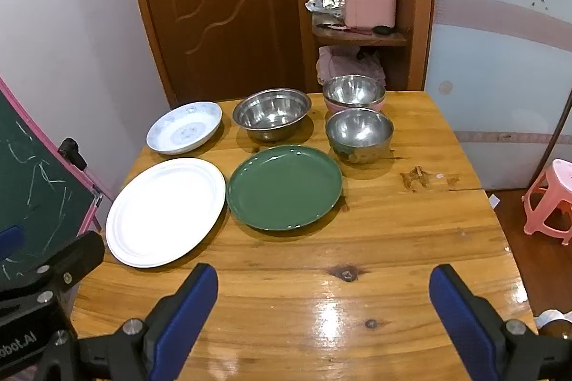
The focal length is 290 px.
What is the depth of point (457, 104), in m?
0.942
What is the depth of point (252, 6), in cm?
121.7
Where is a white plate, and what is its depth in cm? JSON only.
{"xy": [163, 213], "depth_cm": 42.4}
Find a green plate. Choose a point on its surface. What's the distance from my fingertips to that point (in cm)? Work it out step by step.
Where the fingertips would meet: at (325, 266), depth: about 12.9 cm
Green plate: at (284, 187), depth: about 44.1 cm
Ahead = object depth - fingertip depth = 44.1 - 12.9 = 31.2 cm
Right of the fingertips: about -6.1 cm
Down from the fingertips: about -3.4 cm
Straight-line distance = sqrt(ahead^2 + right^2 + down^2) = sqrt(31.2^2 + (-6.1)^2 + (-3.4)^2) = 32.0 cm
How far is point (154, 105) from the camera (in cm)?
139.7
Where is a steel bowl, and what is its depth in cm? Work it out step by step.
Position in the image: (360, 134)
Opposite edges: (327, 135), (392, 135)
Apparent span = 392 - 327 = 65 px
Physical span: about 10.5 cm
Distance = focal length * physical span / apparent span = 290 * 10.5 / 65 = 46.8 cm
